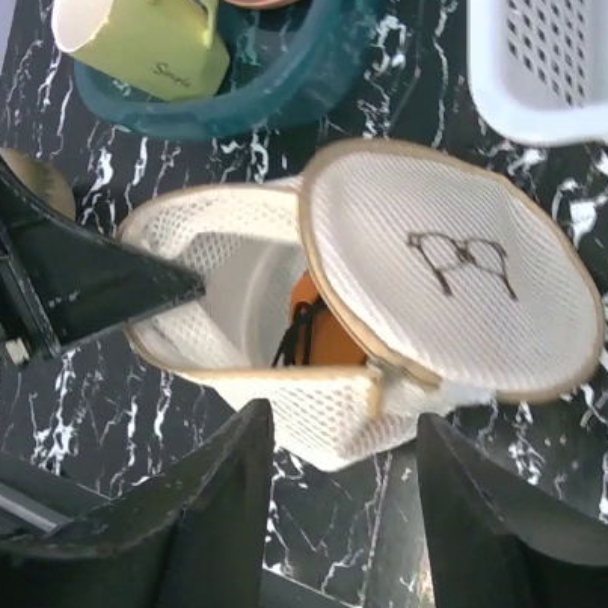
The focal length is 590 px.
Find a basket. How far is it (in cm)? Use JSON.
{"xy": [578, 61], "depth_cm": 30.8}
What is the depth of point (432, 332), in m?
0.238
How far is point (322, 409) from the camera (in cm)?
25.1
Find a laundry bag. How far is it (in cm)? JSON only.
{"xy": [465, 296], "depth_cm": 25.6}
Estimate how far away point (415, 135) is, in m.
0.386
